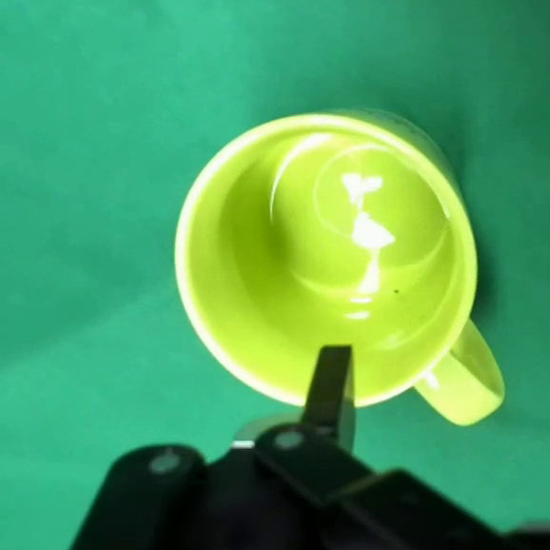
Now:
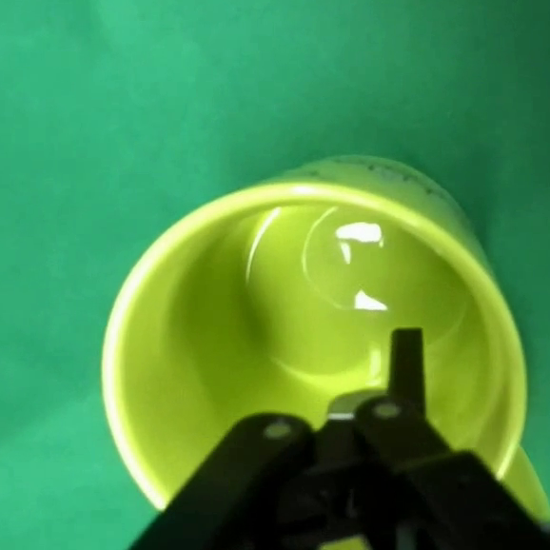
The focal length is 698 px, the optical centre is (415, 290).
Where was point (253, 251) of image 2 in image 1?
[276, 182]
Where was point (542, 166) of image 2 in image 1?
[507, 118]
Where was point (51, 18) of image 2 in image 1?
out of view
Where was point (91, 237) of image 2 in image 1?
[146, 170]
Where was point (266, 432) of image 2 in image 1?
on the gripper
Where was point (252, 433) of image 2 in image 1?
on the gripper
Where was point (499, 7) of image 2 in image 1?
out of view
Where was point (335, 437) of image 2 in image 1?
on the gripper
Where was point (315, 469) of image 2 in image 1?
on the gripper
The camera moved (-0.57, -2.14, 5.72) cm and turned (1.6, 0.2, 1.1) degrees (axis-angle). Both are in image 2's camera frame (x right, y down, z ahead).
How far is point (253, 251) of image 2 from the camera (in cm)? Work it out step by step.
Same point in image 1: (276, 182)
Lens distortion: small
Corrected for the turn = (276, 182) rotated by (-1.6, -0.2, -1.1) degrees = (272, 205)
Shift in y = 205 - 251 = -46 px
Pixels from centre = 205 - 290 = -85 px
Depth = (focal length * move down - pixels from centre * move ahead) / shift = (698 * (-2.14) - (-85) * 5.72) / (-46) = (-1493.72 - (-486.2)) / (-46) = -1007.52 / (-46) = 21.9 cm
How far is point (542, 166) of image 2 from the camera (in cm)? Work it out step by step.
Same point in image 1: (507, 118)
Lens distortion: small
Corrected for the turn = (507, 118) rotated by (-1.6, -0.2, -1.1) degrees = (501, 137)
Shift in x = 501 - 542 = -41 px
Pixels from centre = 501 - 415 = 86 px
Depth = (focal length * move right - pixels from centre * move ahead) / shift = (698 * (-0.57) - 86 * 5.72) / (-41) = (-397.86 - 491.92) / (-41) = -889.78 / (-41) = 21.7 cm
